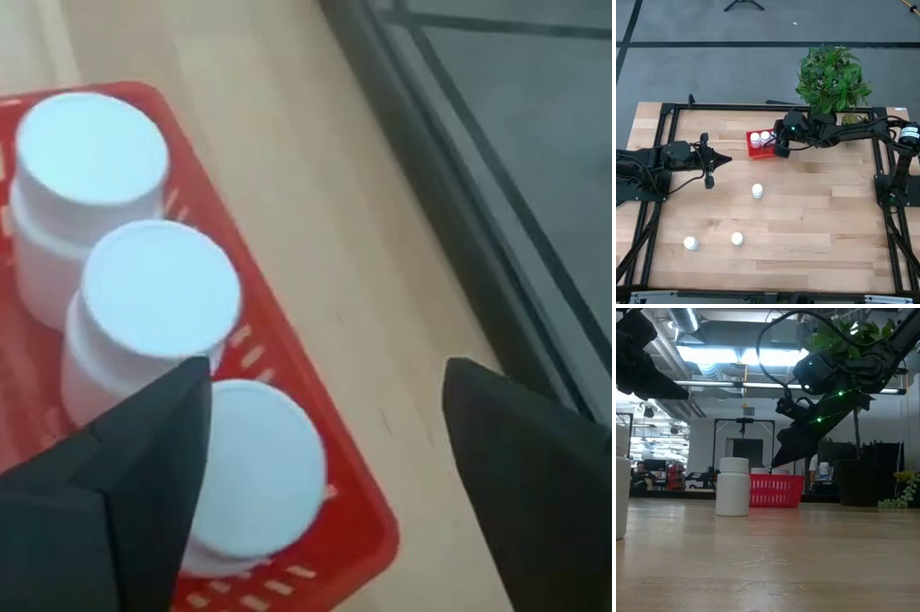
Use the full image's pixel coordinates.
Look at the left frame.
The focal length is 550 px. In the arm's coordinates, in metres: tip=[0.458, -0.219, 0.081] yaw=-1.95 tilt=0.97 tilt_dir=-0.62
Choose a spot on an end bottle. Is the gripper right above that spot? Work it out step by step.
End bottle: at (259, 467)
Spot straight below the gripper: (299, 423)
Gap right in the image ≈ -0.009 m
Gap up in the image ≈ -0.011 m
Image right, in the arm's axes = (cos(yaw), sin(yaw)) = (cos(-1.95), sin(-1.95)) = (-0.370, -0.929)
Image up, in the arm's axes = (-sin(yaw), cos(yaw)) = (0.929, -0.370)
Move = gap right × image right + gap up × image up = -0.009 × (-0.370, -0.929) + (-0.011) × (0.929, -0.370) = (-0.007, 0.012) m
New position = tip + move = (0.458, -0.219) + (-0.007, 0.012) = (0.451, -0.207) m
Distance to move = √((-0.007)² + 0.012²) = 0.014 m
Lined up (within 0.02 m)? 0.014 < 0.02, so yes
